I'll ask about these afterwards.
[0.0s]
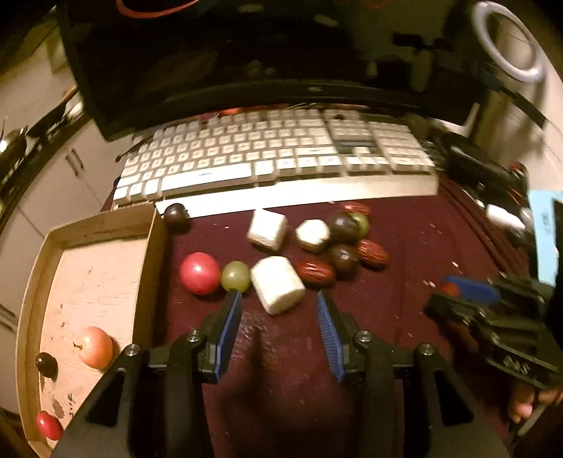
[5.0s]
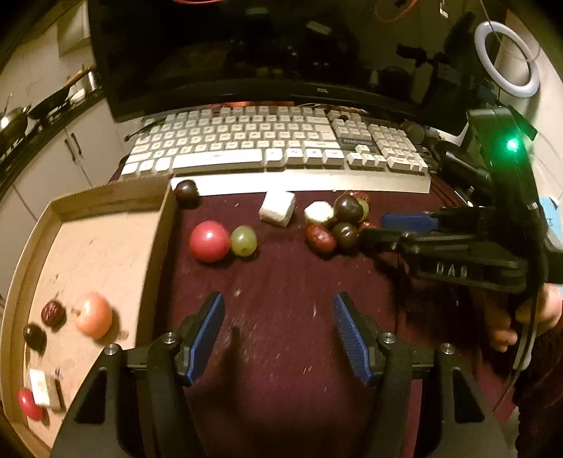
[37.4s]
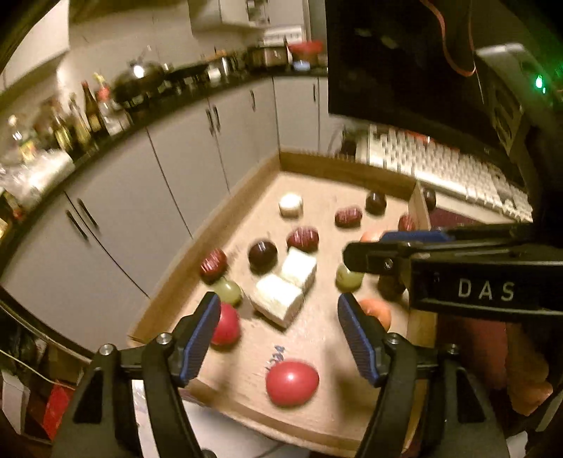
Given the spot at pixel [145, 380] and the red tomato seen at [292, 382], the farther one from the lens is the red tomato seen at [292, 382].
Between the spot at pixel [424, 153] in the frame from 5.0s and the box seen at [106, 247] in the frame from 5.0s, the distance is 0.491m.
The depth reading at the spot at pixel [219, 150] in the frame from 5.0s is 0.230m.
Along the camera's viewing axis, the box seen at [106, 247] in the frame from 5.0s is 0.165m out.
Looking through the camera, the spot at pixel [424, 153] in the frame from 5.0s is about 0.311m away.
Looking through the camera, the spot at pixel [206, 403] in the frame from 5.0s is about 0.103m away.
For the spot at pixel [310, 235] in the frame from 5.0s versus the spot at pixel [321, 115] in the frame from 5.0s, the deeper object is the spot at pixel [321, 115] in the frame from 5.0s.
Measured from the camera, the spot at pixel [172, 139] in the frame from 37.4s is 0.743m away.
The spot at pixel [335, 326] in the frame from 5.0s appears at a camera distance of 0.142m.
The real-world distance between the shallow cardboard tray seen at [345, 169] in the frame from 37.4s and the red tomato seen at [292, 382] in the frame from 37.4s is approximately 0.248m.
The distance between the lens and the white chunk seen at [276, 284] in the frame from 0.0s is 0.138m.
